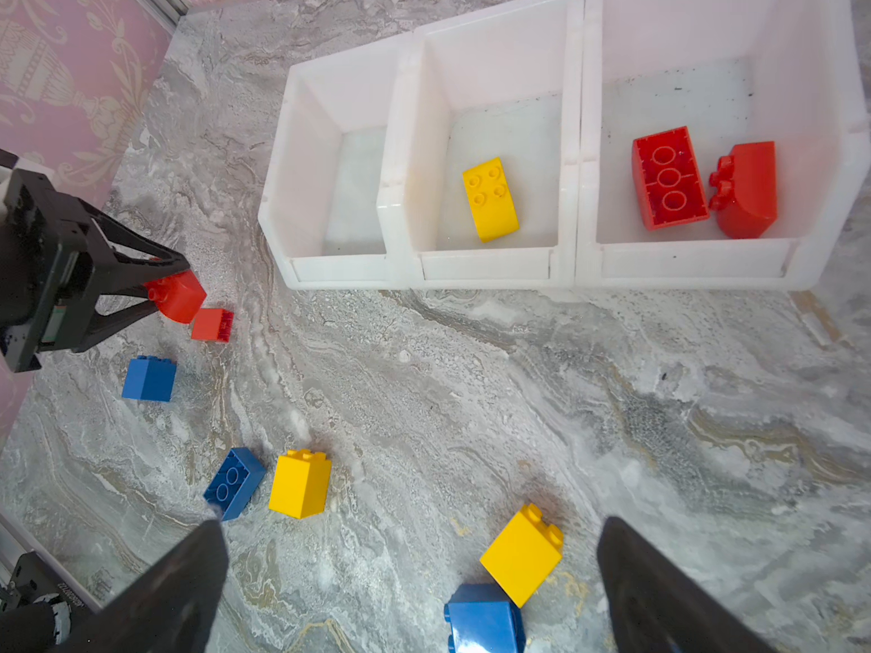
deeper object, the blue lego at (231, 490) vs the blue brick at (152, 372): The blue brick.
width of the yellow lego at (524, 553): 45 mm.
